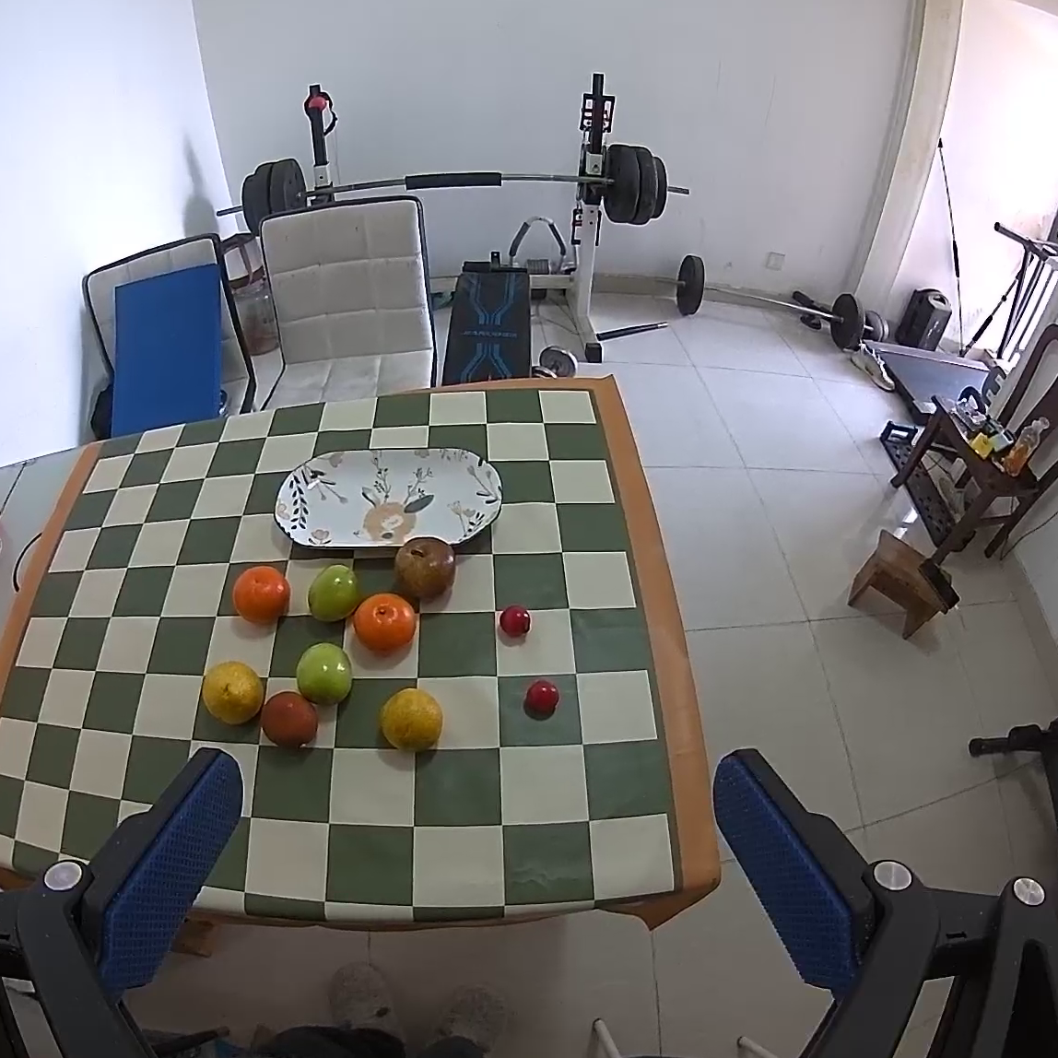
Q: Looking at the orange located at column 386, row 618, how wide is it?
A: roughly 63 millimetres
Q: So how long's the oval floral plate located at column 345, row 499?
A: roughly 283 millimetres
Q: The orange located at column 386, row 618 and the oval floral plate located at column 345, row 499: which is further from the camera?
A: the oval floral plate
